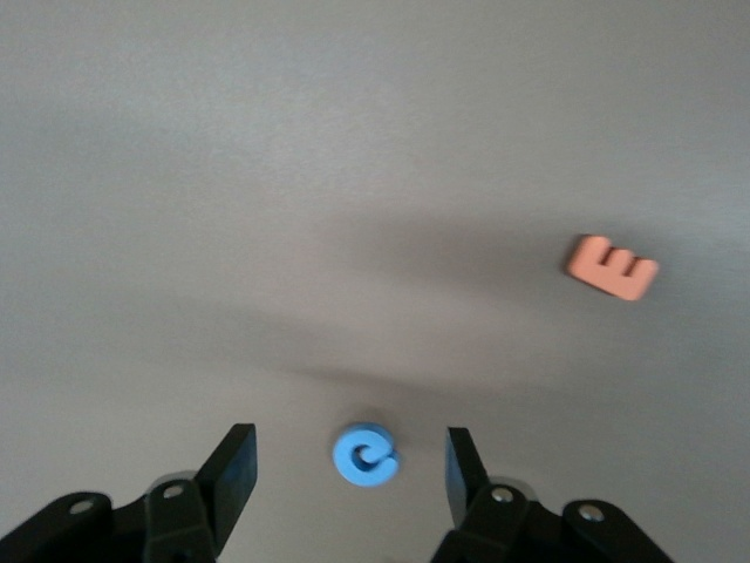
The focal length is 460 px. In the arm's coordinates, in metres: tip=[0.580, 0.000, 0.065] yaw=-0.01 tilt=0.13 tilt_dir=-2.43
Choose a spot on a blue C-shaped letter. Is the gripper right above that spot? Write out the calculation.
Blue C-shaped letter: at (366, 458)
Going straight down, the gripper lands at: (371, 385)
Offset right in the image ≈ -0.004 m
Offset up in the image ≈ -0.037 m
Image right, in the arm's axes = (cos(yaw), sin(yaw)) = (cos(-0.01), sin(-0.01)) = (1.000, -0.010)
Image up, in the arm's axes = (-sin(yaw), cos(yaw)) = (0.010, 1.000)
Move = offset right × image right + offset up × image up = -0.004 × (1.000, -0.010) + (-0.037) × (0.010, 1.000) = (-0.004, -0.037) m
New position = tip + move = (0.580, 0.000) + (-0.004, -0.037) = (0.576, -0.037) m
Distance to move = √((-0.004)² + (-0.037)²) = 0.037 m
Lined up (within 0.02 m)? 0.037 ≥ 0.02, so no
